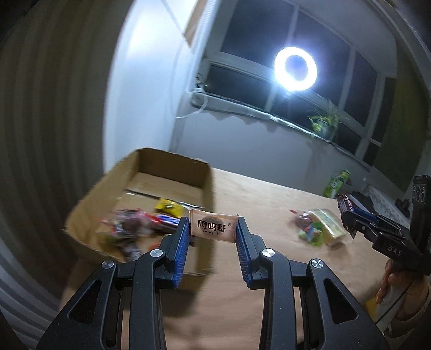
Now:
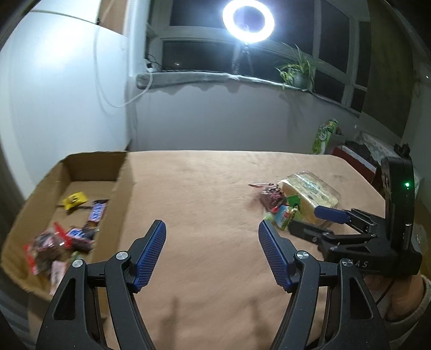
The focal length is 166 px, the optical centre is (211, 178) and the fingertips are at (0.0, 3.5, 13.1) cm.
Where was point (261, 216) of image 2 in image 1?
[297, 232]
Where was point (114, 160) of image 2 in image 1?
[193, 167]
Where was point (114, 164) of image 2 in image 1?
[191, 170]
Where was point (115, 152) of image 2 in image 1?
[196, 160]
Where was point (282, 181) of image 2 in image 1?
[310, 212]
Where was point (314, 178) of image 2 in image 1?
[330, 214]
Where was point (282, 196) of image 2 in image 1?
[312, 221]
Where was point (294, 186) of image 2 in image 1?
[318, 216]
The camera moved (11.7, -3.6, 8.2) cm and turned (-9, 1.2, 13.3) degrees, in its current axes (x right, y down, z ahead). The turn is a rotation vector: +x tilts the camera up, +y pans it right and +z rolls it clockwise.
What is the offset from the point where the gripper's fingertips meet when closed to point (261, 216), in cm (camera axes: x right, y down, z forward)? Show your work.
Same point in image 1: (297, 232)
Lens distortion: too large to triangulate
Estimated depth ≈ 25.0 cm
Right of the camera ≈ 7.9 cm
Down from the camera ≈ 6.1 cm
From the fingertips = (right, down, depth) - fingertips = (7.9, 6.1, 25.0) - (0.0, 3.5, 13.1) = (7.9, 2.6, 11.9) cm
Between the fingers? no
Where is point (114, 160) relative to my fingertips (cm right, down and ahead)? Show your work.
Same point in image 1: (193, 167)
Lens distortion: too large to triangulate
Estimated depth ≈ 26.1 cm
Right of the camera ≈ -17.5 cm
Down from the camera ≈ -3.3 cm
From the fingertips = (right, down, depth) - fingertips = (-17.5, -3.3, 26.1) - (0.0, 3.5, 13.1) = (-17.5, -6.8, 13.0) cm
Between the fingers? no
